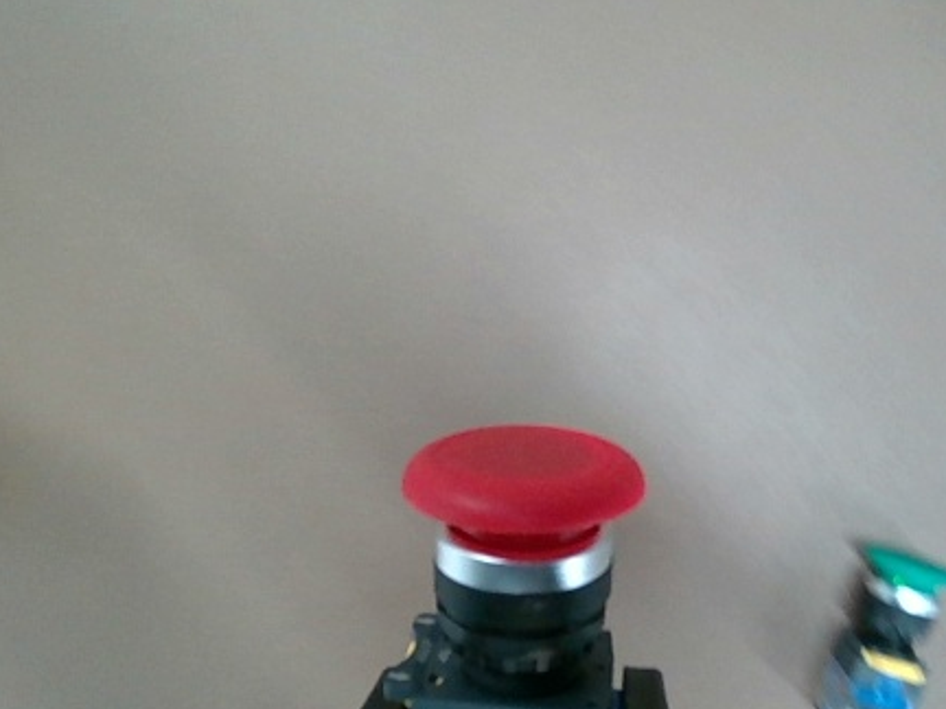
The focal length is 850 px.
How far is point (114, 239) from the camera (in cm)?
38.6
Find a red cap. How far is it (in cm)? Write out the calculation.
Pixel: (520, 491)
Endpoints: (404, 492), (642, 492)
Span in pixels = 642 − 404 = 238 px
Physical span ≈ 3.8 cm
Depth = focal length × physical span ÷ span in pixels = 850 × 3.8 ÷ 238 = 13.6 cm
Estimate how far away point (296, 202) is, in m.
0.380
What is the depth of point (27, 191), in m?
0.388
